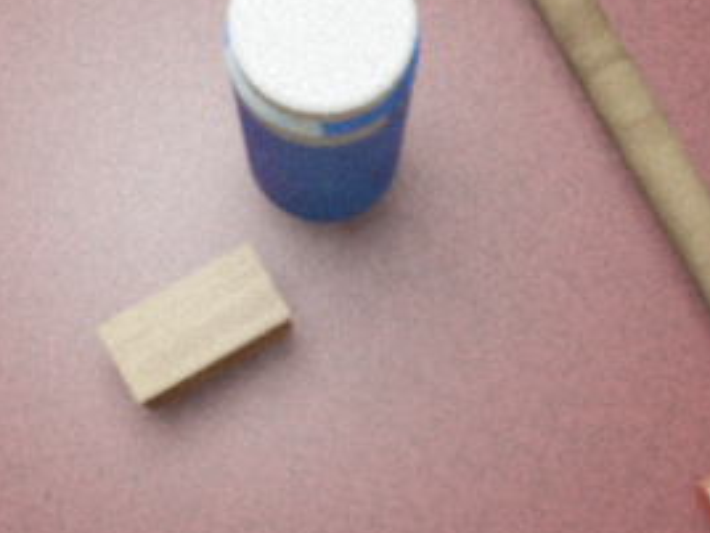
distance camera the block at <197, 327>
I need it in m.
~0.539 meters
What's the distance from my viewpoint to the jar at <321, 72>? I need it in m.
~0.445 meters
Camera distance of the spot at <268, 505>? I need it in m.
~0.564 meters
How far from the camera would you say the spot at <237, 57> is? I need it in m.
~0.448 meters
